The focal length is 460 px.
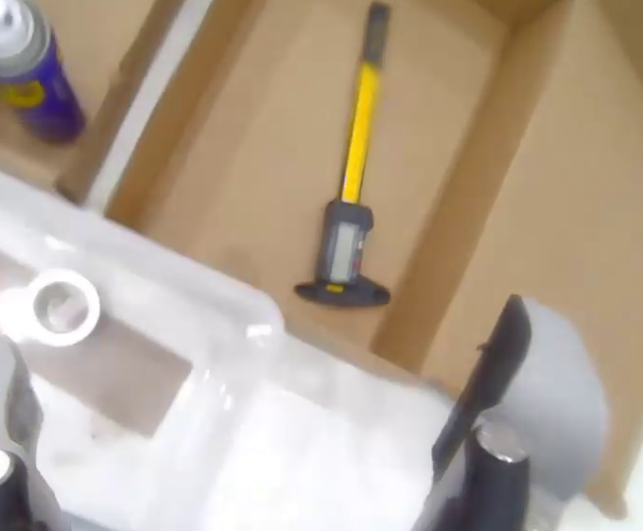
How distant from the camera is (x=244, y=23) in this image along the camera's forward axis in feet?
1.132

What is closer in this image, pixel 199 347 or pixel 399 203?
pixel 199 347

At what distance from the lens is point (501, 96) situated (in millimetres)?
382

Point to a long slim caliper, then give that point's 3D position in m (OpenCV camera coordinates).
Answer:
[358, 146], at (0.024, -0.087, 0.353)

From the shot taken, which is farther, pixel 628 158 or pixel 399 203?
pixel 628 158

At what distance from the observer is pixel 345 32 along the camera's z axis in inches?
14.67

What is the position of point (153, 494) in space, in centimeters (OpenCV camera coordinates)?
(-11.9, 16.1, 29.2)

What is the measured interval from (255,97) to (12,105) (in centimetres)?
16.4

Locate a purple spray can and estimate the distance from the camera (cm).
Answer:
[22, 68], 21.1 cm

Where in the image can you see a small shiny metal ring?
(64,307)

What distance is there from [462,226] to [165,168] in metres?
0.212

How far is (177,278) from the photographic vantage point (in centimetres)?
22.9

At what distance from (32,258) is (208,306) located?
0.405ft

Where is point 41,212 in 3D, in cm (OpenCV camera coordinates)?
(-14.0, -2.7, 21.1)

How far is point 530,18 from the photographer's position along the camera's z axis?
40.2 cm

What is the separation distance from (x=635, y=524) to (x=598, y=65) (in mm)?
391

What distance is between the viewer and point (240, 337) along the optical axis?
1.057ft

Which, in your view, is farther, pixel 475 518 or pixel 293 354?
pixel 293 354

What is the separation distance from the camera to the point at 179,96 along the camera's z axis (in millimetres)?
282

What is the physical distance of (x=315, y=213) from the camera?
1.148 feet
